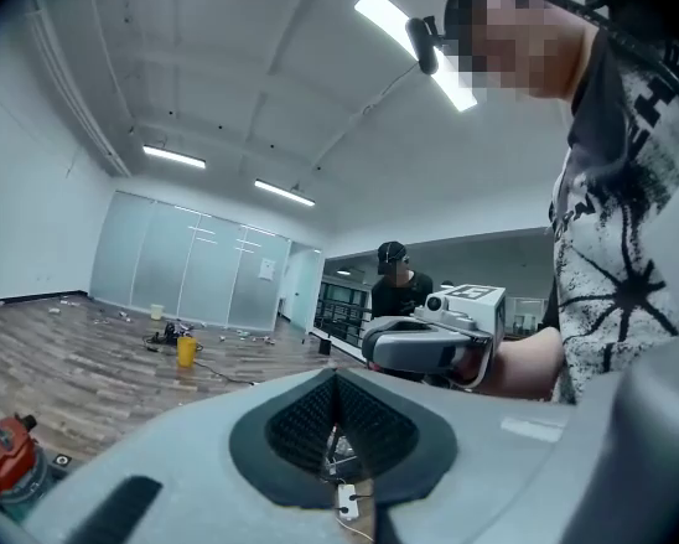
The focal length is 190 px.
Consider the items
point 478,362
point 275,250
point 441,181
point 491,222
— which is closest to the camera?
point 478,362

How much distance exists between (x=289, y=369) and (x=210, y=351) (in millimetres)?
1256

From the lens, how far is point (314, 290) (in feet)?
17.27

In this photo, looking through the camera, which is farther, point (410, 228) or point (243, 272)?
point (243, 272)

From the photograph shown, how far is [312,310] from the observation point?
523.8 centimetres

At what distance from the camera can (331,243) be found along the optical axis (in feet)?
17.79

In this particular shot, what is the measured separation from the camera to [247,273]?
4.24 m

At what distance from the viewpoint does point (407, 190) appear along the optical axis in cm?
344.1

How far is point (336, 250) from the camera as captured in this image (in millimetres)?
5118

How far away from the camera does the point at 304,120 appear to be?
107.63 inches

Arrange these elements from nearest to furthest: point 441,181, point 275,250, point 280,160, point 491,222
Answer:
point 491,222, point 441,181, point 280,160, point 275,250

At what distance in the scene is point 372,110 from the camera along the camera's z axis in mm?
2377

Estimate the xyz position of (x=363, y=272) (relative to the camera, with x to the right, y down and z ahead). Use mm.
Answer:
(830, -3, 6359)

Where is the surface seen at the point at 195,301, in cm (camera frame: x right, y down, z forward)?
(-325.3, 65.1, 350.8)

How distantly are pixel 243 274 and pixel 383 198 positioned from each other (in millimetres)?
3697

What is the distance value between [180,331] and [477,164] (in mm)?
5467

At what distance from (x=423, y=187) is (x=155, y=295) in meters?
5.91

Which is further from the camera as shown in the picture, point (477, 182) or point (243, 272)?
point (243, 272)

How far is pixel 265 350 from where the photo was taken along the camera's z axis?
3.04 m

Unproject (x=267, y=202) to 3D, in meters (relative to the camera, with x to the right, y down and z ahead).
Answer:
(-1.889, -1.849, 4.561)

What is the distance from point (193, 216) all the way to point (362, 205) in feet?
13.34

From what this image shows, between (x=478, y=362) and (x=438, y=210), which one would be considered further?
(x=438, y=210)

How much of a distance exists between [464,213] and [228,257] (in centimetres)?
479.1
